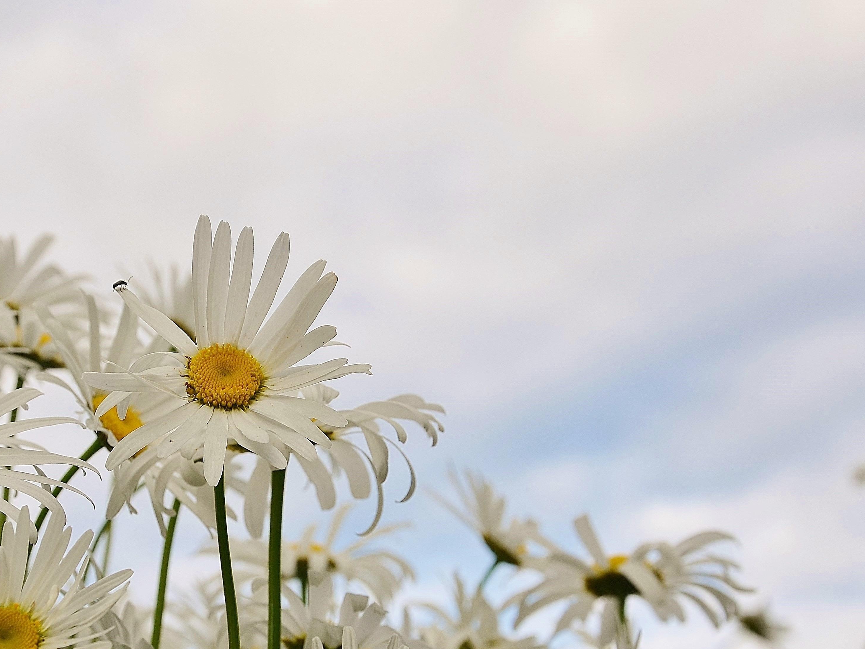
(1) Verify: width of the daisy facing sky @ (233,361) > 50 millimetres? (yes/no)
Solution: Yes
